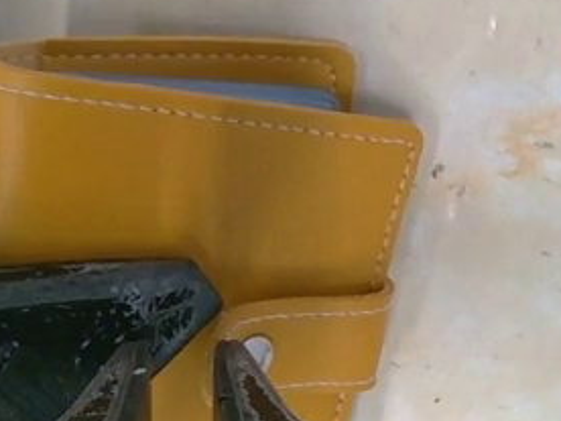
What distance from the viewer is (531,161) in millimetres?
168

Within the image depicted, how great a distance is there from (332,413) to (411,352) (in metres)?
0.022

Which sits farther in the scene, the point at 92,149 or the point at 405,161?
the point at 405,161

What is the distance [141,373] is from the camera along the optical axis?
4.76 inches

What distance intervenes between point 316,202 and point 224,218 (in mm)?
17

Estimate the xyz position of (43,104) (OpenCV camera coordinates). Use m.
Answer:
(-0.037, -0.016, 0.135)

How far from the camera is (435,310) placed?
18.1 cm

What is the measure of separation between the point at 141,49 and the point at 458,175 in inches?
2.53

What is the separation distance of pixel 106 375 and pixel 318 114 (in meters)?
0.059

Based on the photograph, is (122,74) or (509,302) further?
(509,302)

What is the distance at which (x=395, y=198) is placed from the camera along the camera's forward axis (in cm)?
16.6

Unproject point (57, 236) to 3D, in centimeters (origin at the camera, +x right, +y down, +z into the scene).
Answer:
(-3.7, 0.4, 14.3)

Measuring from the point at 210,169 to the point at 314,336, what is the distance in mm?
39

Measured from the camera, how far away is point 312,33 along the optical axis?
0.541 ft

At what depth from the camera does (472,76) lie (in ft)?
0.538

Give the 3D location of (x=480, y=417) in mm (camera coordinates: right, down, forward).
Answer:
(42, 44, 188)

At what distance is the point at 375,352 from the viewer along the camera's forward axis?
6.83 inches

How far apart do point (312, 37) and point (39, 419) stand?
0.084 metres

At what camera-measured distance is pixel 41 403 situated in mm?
142

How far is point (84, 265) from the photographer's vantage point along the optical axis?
14.3cm
